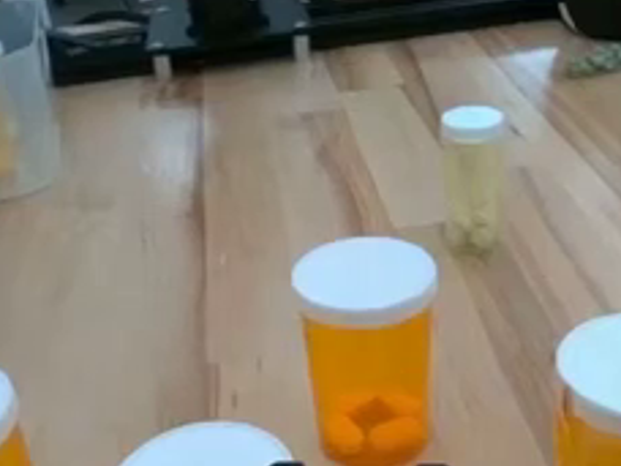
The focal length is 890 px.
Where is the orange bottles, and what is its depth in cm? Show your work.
Pixel: (369, 352)
Edges: (306, 352), (431, 352)
Apparent size = 431 - 306 = 125 px
Real size ~ 3.9 cm
Depth = focal length * real size / apparent size = 890 * 3.9 / 125 = 27.8 cm
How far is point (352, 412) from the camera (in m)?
0.289
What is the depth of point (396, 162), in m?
0.510
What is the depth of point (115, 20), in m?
0.749
